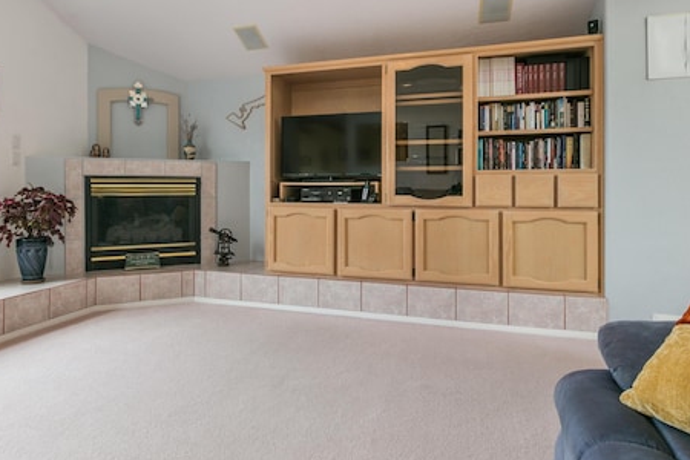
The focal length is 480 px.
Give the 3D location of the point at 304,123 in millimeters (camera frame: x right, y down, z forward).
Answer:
(-348, -900, 3999)

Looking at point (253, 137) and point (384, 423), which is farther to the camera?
point (253, 137)

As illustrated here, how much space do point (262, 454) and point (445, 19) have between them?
3.17 metres

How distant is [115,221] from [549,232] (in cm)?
337

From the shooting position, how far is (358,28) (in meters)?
3.75

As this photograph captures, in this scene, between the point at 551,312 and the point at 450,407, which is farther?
the point at 551,312

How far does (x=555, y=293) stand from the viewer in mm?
3428

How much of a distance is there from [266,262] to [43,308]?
1669 mm

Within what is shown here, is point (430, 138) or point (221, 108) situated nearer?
point (430, 138)

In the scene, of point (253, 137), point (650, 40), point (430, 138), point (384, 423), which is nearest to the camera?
point (384, 423)

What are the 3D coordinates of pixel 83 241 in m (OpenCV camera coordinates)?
(-2.14, 0.09, 3.80)

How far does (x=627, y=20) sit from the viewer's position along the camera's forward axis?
307 centimetres

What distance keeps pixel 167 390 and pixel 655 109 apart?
10.5 ft

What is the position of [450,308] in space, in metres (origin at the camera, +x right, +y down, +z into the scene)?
(0.71, 0.54, 3.50)

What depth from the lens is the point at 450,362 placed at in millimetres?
2766

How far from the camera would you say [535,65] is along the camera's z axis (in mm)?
3443

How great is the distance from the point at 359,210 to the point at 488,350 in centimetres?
137

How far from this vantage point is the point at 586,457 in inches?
45.7

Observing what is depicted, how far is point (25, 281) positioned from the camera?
335cm

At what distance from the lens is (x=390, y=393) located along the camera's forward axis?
232cm

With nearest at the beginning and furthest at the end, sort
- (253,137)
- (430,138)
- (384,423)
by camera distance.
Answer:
(384,423), (430,138), (253,137)

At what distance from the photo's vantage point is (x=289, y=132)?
4.04 m

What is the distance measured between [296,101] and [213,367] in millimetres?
2686
